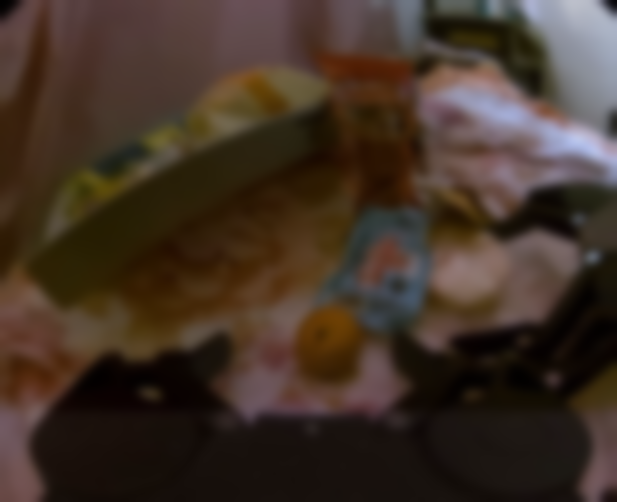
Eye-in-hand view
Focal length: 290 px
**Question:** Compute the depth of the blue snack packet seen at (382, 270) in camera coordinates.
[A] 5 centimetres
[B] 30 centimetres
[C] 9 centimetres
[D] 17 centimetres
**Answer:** [D] 17 centimetres

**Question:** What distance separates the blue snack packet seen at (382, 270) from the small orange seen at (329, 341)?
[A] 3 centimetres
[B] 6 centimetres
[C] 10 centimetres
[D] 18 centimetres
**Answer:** [B] 6 centimetres

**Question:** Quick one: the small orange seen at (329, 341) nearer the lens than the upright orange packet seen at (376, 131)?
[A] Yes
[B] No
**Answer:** [A] Yes

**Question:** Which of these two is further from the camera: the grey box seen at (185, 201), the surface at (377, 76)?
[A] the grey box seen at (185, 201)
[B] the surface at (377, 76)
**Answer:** [B] the surface at (377, 76)

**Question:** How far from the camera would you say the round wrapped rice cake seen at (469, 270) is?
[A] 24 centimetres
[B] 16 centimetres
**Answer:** [B] 16 centimetres

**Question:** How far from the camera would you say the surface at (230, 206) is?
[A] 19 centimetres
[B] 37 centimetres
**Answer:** [A] 19 centimetres

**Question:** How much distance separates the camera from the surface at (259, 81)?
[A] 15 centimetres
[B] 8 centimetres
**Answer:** [A] 15 centimetres

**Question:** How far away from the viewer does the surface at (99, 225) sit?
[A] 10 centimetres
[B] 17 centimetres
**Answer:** [A] 10 centimetres

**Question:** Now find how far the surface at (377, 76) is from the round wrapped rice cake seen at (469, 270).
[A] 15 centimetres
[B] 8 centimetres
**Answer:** [A] 15 centimetres

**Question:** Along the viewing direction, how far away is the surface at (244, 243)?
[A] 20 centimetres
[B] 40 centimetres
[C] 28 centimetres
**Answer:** [A] 20 centimetres

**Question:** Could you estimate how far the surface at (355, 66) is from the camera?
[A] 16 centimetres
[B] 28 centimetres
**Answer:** [A] 16 centimetres

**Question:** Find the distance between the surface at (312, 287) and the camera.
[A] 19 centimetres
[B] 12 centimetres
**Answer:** [A] 19 centimetres

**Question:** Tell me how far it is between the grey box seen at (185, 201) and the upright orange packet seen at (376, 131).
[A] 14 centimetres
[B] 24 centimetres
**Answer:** [A] 14 centimetres

